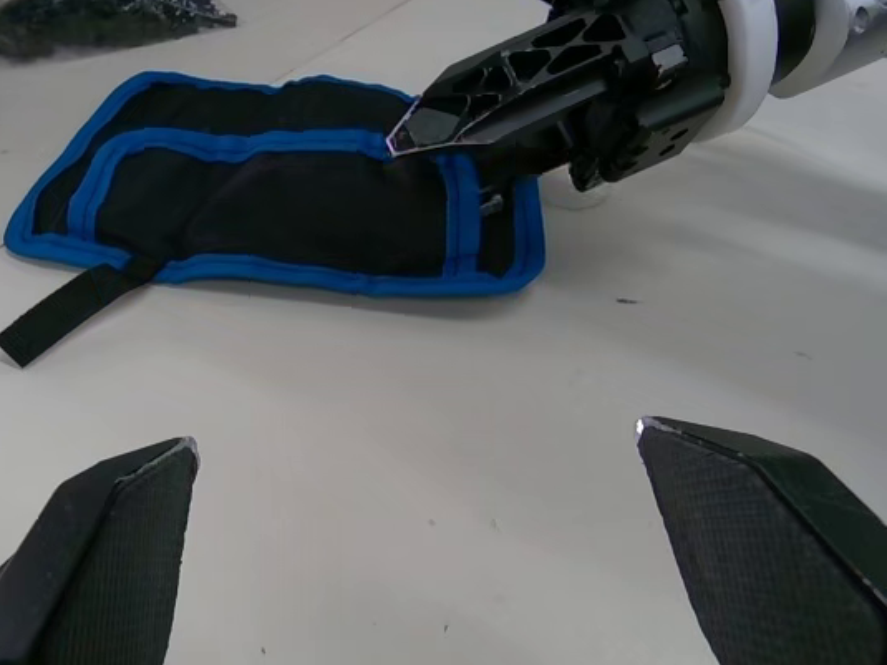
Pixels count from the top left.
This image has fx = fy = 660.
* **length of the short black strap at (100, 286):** 2.5 inches
